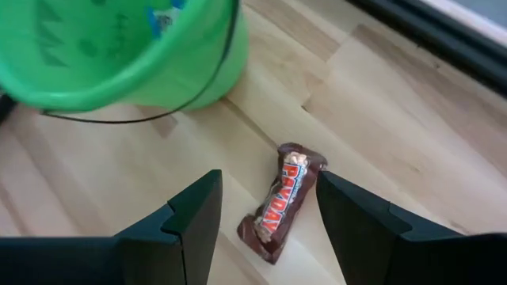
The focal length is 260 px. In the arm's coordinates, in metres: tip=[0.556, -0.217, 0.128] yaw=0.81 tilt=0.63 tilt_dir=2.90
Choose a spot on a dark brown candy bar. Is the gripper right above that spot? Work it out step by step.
Dark brown candy bar: pixel (279, 203)
Spot straight below the gripper: (308, 185)
Offset right in the image: about -0.022 m
Offset up in the image: about -0.013 m
Image right, in the arm's axes = (cos(yaw), sin(yaw)) = (cos(0.81), sin(0.81)) = (0.689, 0.724)
Image up, in the arm's axes = (-sin(yaw), cos(yaw)) = (-0.724, 0.689)
Move = offset right * image right + offset up * image up = -0.022 * (0.689, 0.724) + (-0.013) * (-0.724, 0.689) = (-0.006, -0.025) m
Target = tip + move = (0.556, -0.217) + (-0.006, -0.025) = (0.550, -0.242) m
Distance to move = sqrt((-0.006)^2 + (-0.025)^2) = 0.026 m
Lined up (within 0.02 m)? 0.026 >= 0.02, so no
